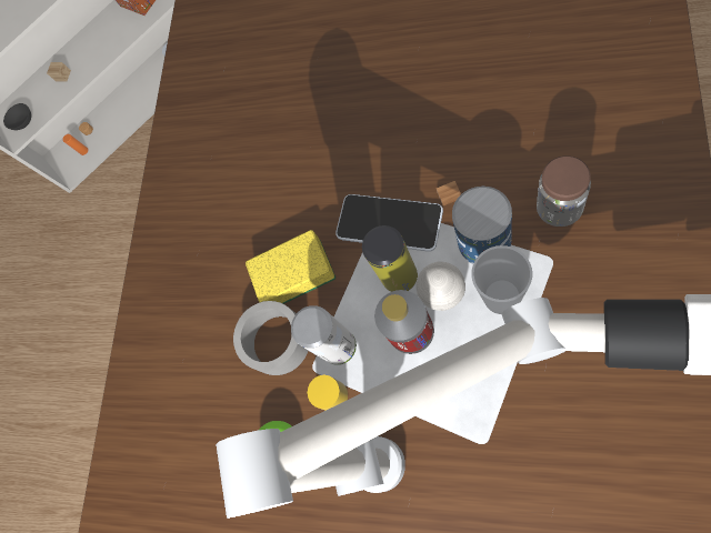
Input: Can you tell me whether the surface at (313, 183) or the cup at (501, 277) is closer to the camera?
Output: cup at (501, 277)
Input: What's the camera's distance to the can at (390, 258)? Report lengths in metres. Just the number.
Output: 0.723
Input: Is the surface at (484, 194) or the surface at (267, 103) the nearer one?
Output: surface at (484, 194)
Input: What's the z-distance of the ball at (440, 285) from the camera? Report lengths in metres. Just the number.
Output: 0.769
Input: What's the camera depth reading for the phone at (394, 213)? Report lengths in metres. Just the number.
Output: 0.880
Input: Checking: how far is the phone at (394, 213) from the ball at (440, 285)? Report lengths in metres. Just the number.
Output: 0.161
Input: Estimate depth: the surface at (318, 402). Report lengths in metres. Just the number.
Output: 0.777
Input: Checking: how far is the can at (390, 258) from the cup at (501, 277)? Report lengths in metres. Just the number.
Output: 0.177
